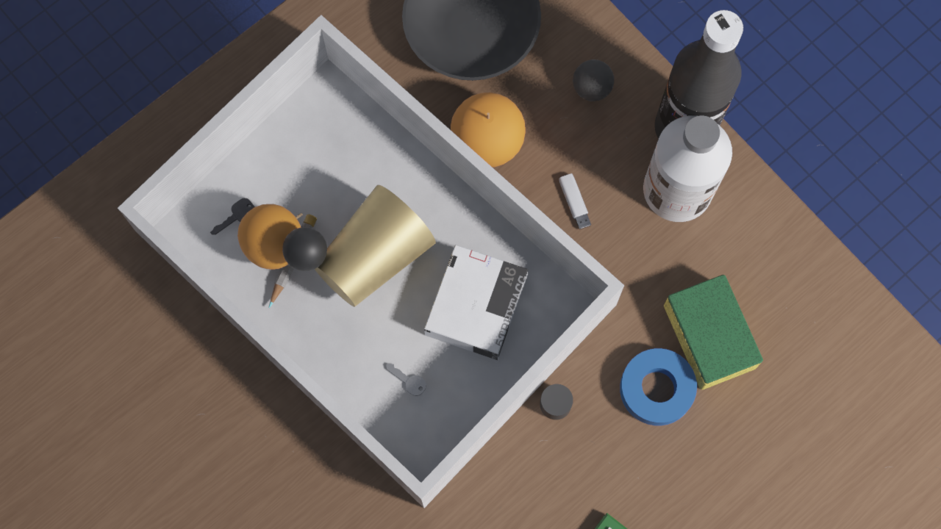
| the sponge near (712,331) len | 0.09 m. |
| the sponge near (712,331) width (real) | 0.06 m. |
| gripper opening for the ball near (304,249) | 0.04 m. |
